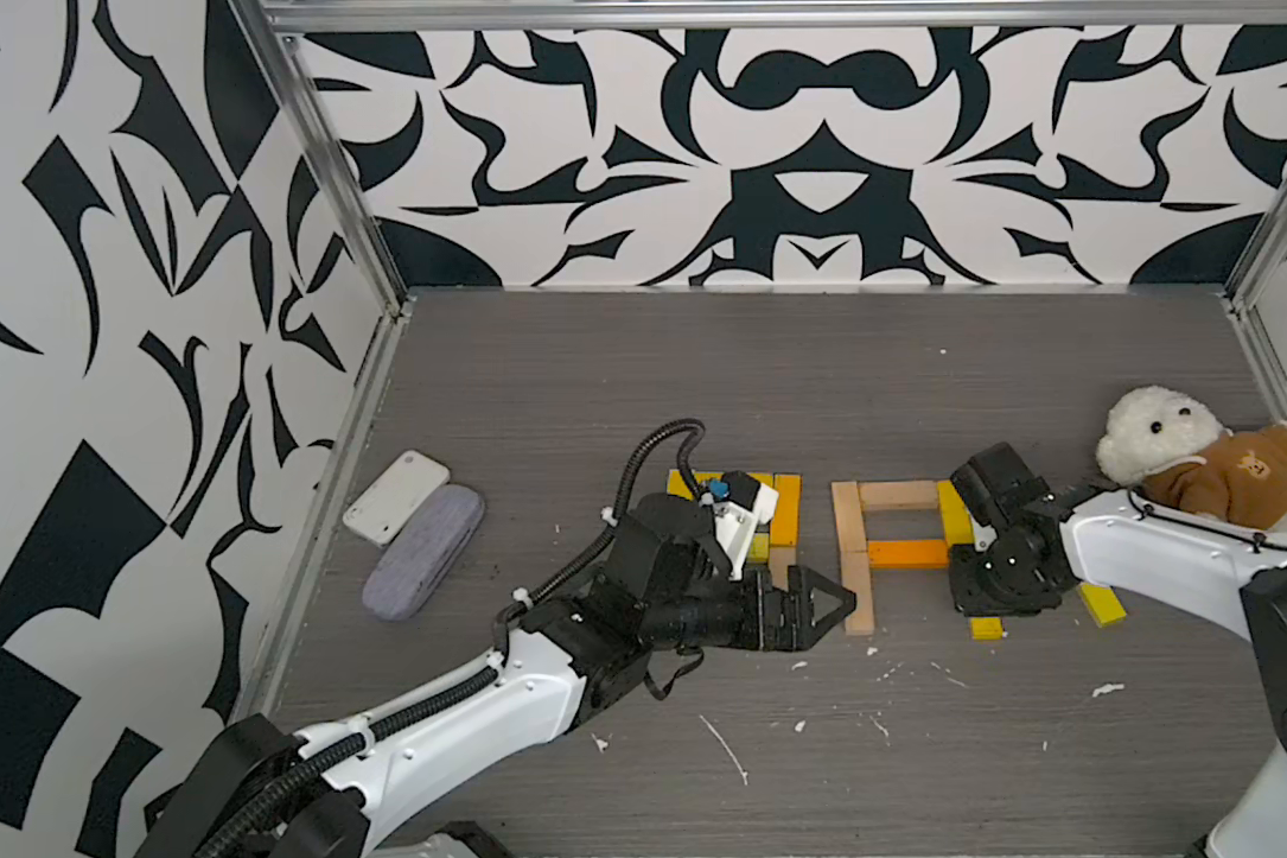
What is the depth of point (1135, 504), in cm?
65.5
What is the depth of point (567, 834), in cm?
81.1
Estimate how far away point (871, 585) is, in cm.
94.7
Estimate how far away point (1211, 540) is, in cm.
57.3
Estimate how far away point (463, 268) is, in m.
1.240
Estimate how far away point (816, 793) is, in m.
0.834
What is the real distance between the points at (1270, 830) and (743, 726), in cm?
45.6
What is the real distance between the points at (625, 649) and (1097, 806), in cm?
48.8
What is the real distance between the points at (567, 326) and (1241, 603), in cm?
93.7
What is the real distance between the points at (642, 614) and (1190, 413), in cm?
65.7
